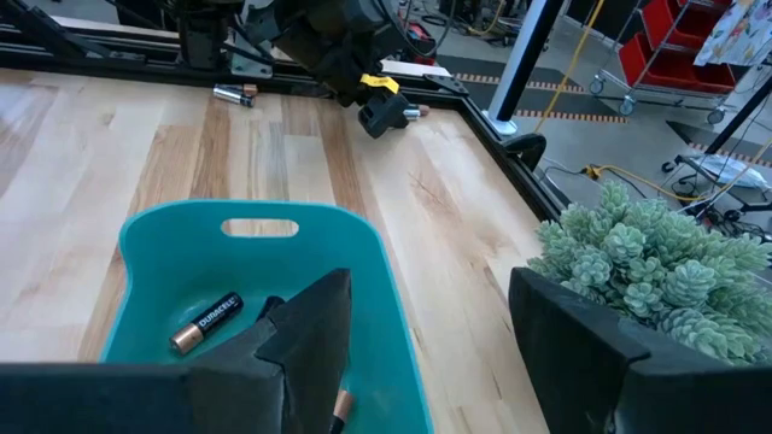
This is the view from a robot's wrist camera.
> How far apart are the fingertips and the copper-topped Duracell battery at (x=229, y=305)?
193mm
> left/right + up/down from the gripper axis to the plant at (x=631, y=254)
121mm to the right, 38mm down
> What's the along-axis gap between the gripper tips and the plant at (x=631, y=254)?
98mm
